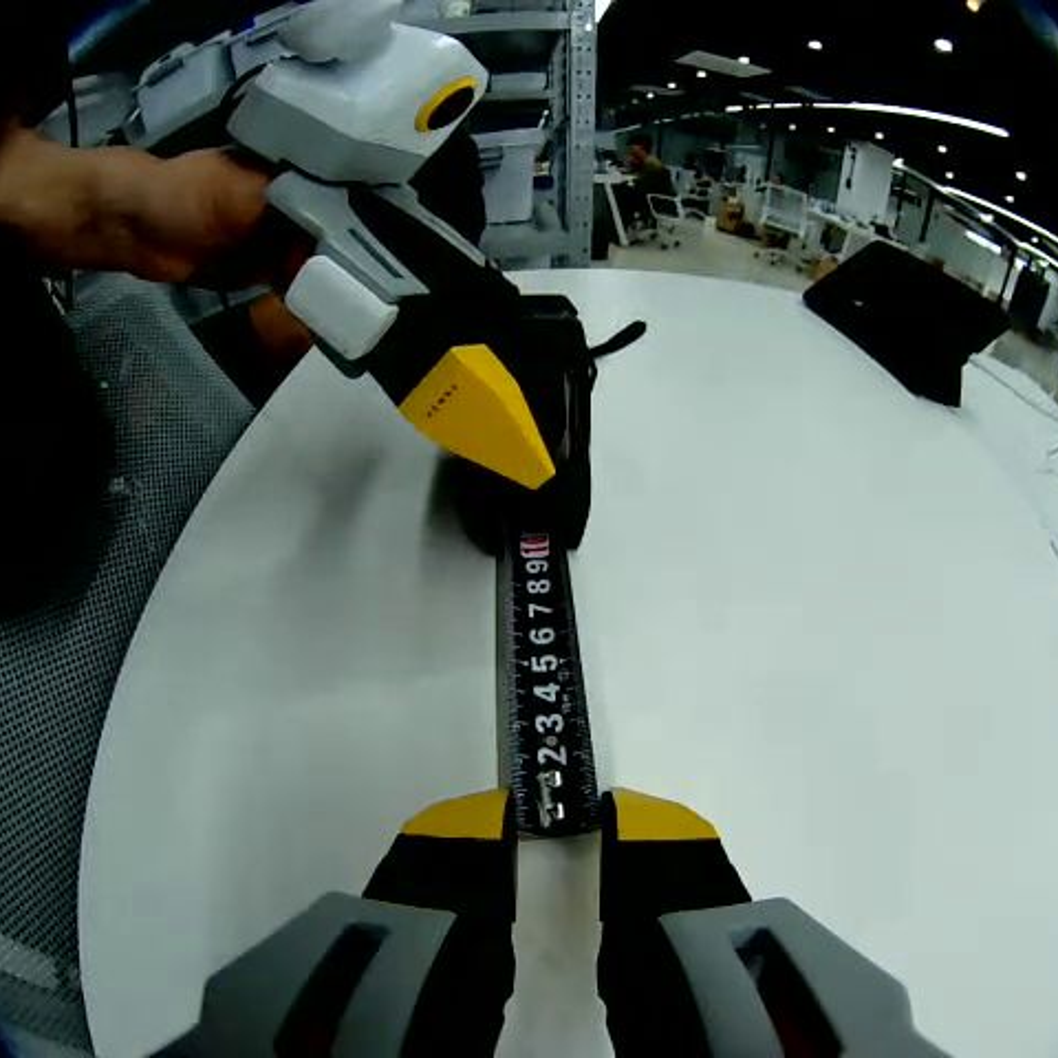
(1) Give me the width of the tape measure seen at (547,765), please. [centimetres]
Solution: roughly 2.4 cm
